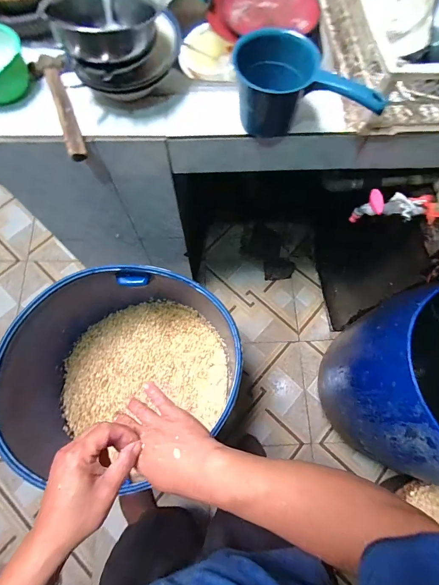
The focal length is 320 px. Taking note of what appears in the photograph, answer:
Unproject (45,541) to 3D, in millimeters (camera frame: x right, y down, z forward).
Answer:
(-167, 239, 317)

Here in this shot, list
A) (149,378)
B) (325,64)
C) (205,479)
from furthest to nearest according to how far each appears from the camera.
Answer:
(149,378) > (325,64) > (205,479)

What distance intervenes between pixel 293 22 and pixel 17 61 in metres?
0.591

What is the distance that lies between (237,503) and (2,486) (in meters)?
1.248

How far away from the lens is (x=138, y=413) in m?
0.439

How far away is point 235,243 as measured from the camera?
157.0 centimetres

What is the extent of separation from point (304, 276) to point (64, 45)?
1.235 meters

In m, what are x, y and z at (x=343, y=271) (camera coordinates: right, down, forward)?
(0.552, -0.095, 1.414)

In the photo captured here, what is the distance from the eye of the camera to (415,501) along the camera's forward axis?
929 mm

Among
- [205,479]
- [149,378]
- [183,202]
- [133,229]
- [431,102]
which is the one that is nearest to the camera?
[205,479]

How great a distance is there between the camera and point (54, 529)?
1.054 feet

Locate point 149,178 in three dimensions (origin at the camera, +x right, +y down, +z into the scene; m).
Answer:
(-0.171, -0.279, 0.780)

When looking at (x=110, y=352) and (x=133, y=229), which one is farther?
(x=110, y=352)

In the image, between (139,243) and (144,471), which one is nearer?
(144,471)

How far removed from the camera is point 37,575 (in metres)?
0.308

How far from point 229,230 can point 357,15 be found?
1005mm

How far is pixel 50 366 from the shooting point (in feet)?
3.594

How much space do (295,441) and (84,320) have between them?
0.921 meters

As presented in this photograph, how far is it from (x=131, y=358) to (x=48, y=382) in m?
0.280

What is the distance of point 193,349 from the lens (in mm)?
1249

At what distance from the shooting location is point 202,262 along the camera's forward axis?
1.564 m

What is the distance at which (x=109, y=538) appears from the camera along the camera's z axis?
1.117 metres

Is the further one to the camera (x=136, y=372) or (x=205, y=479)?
(x=136, y=372)
